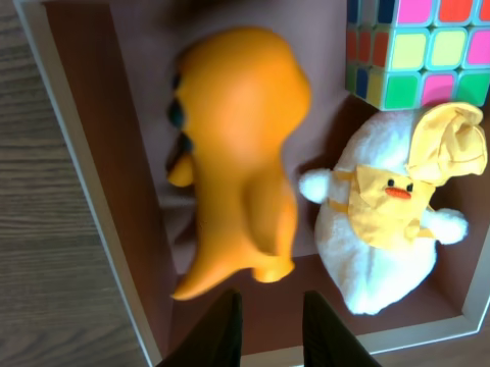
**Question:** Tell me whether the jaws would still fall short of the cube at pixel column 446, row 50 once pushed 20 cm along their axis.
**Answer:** Nope

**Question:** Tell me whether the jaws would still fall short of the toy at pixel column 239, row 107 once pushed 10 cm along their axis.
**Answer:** Nope

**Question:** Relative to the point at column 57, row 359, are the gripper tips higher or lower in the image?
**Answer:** Higher

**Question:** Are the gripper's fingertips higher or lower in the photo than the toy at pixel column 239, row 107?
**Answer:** Lower

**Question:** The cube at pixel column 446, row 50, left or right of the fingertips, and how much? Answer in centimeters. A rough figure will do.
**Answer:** right by 8

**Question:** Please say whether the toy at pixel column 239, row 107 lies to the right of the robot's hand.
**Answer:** Nope

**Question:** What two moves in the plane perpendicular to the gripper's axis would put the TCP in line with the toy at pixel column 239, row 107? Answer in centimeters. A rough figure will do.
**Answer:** left by 1, up by 4

